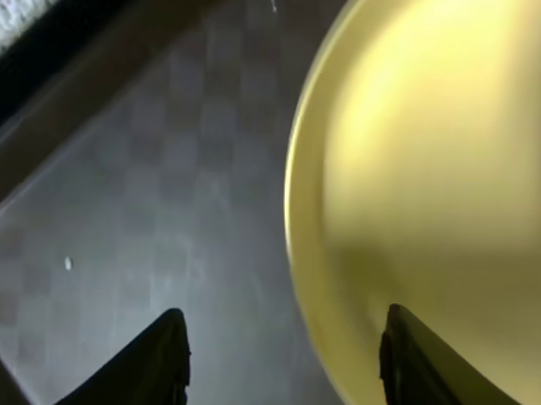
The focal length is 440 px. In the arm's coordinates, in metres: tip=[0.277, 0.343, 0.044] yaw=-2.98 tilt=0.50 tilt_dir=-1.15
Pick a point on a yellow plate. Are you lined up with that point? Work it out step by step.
Yellow plate: at (502, 159)
Where the gripper would land: (293, 308)
Error right in the picture ≈ 0.062 m
Error up in the picture ≈ 0.046 m
Picture right, in the arm's axes = (cos(yaw), sin(yaw)) = (cos(-2.98), sin(-2.98)) = (-0.987, -0.161)
Picture up, in the arm's axes = (-sin(yaw), cos(yaw)) = (0.161, -0.987)
Move = error right × picture right + error up × picture up = 0.062 × (-0.987, -0.161) + 0.046 × (0.161, -0.987) = (-0.054, -0.055) m
Target = tip + move = (0.277, 0.343) + (-0.054, -0.055) = (0.223, 0.288) m
Length of the move = √((-0.054)² + (-0.055)²) = 0.077 m
Lined up (within 0.02 m)? 0.077 ≥ 0.02, so no
